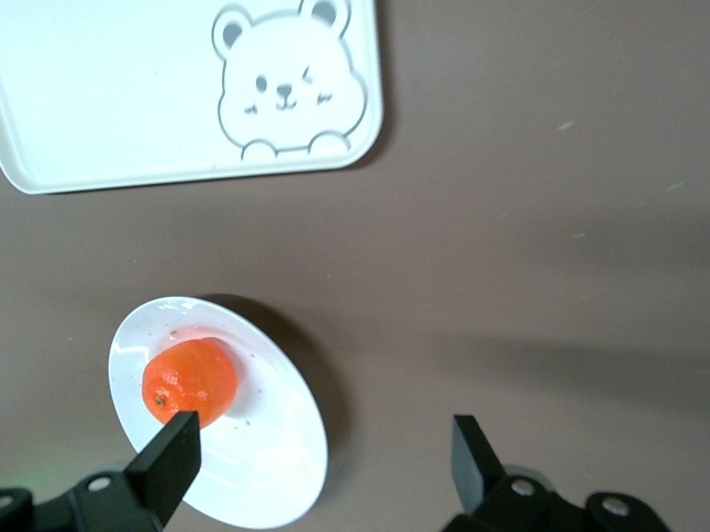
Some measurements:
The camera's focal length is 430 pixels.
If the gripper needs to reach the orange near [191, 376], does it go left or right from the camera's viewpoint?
left

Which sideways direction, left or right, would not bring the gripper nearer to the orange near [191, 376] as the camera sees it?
right

